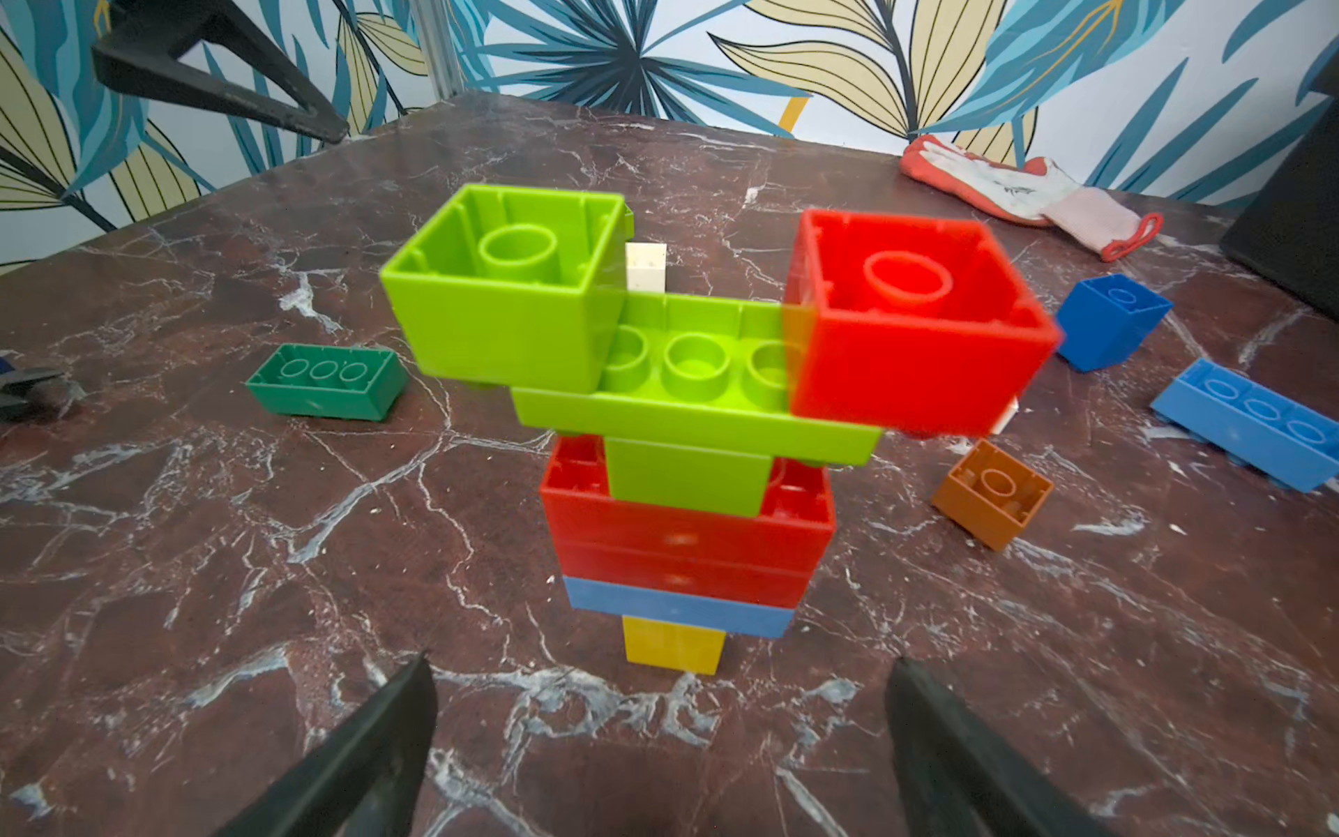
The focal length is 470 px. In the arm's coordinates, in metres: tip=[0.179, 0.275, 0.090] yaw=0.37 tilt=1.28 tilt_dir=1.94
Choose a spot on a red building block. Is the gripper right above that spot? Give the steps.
Red building block: pixel (688, 535)
Going straight down, the gripper lands at: (660, 778)
Gap right in the image ≈ 0.007 m
Gap up in the image ≈ 0.025 m
Image right, in the arm's axes = (cos(yaw), sin(yaw)) = (cos(0.37), sin(0.37)) = (0.932, 0.362)
Image up, in the arm's axes = (-sin(yaw), cos(yaw)) = (-0.362, 0.932)
Move = gap right * image right + gap up * image up = 0.007 * (0.932, 0.362) + 0.025 * (-0.362, 0.932) = (-0.003, 0.026) m
New position = tip + move = (0.179, 0.275) + (-0.003, 0.026) = (0.176, 0.301) m
Distance to move = sqrt((-0.003)^2 + 0.026^2) = 0.026 m
Lined up (within 0.02 m)? 0.026 >= 0.02, so no
